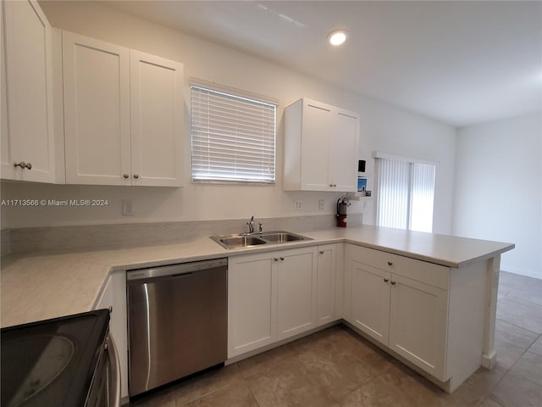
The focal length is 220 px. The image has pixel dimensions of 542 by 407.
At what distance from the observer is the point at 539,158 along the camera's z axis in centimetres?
365

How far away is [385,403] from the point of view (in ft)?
4.87

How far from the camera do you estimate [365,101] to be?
10.5ft

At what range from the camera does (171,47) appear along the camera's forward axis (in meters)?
1.95

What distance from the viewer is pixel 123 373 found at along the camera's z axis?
1380 mm

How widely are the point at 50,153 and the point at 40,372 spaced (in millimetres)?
1281

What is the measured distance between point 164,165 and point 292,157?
1.27m

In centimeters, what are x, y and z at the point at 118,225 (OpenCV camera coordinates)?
(-122, 18, 179)

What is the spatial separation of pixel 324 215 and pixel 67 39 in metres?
2.68

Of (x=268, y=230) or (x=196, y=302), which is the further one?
(x=268, y=230)

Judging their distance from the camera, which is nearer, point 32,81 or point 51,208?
point 32,81

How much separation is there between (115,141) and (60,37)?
645 millimetres

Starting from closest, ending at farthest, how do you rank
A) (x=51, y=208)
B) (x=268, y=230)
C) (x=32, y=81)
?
(x=32, y=81)
(x=51, y=208)
(x=268, y=230)

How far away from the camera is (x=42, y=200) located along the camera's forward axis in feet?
5.21

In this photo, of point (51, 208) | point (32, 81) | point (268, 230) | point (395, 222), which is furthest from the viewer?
point (395, 222)

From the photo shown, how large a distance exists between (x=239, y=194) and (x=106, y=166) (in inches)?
44.6

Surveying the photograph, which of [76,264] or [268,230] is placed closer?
[76,264]

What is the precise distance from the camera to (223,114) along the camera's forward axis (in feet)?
7.29

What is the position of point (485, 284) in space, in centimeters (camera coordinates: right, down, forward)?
(166, 62, 173)

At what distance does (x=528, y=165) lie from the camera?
3768 millimetres

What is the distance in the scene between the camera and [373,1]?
160 centimetres

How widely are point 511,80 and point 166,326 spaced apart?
438 cm

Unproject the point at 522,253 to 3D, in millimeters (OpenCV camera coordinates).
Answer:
(4300, 848, 3844)
